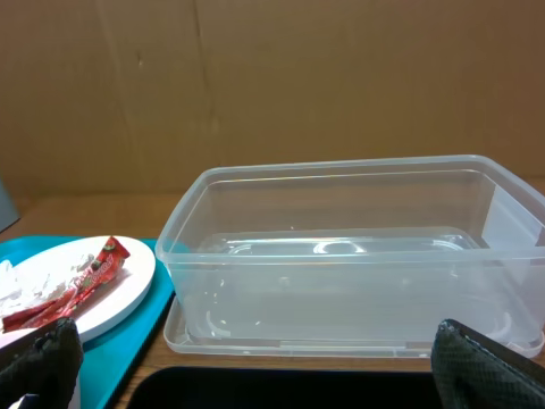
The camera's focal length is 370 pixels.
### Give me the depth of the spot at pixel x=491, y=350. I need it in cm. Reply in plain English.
The z-distance from the camera to the spot at pixel x=491, y=350 is 7.6 centimetres.

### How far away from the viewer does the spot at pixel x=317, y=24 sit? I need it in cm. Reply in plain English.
In this image, the depth of the spot at pixel x=317, y=24 is roughly 51.5 centimetres.

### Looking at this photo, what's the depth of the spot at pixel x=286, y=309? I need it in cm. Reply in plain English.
From the viewpoint of this photo, the spot at pixel x=286, y=309 is 30.1 centimetres away.

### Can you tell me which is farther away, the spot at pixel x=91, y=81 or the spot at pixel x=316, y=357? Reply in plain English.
Between the spot at pixel x=91, y=81 and the spot at pixel x=316, y=357, the one lying at greater depth is the spot at pixel x=91, y=81.

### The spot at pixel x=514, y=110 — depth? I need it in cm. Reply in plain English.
The spot at pixel x=514, y=110 is at a depth of 55.2 centimetres.

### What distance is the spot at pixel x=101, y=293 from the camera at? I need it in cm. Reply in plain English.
Along the camera's viewing axis, the spot at pixel x=101, y=293 is 39.8 centimetres out.

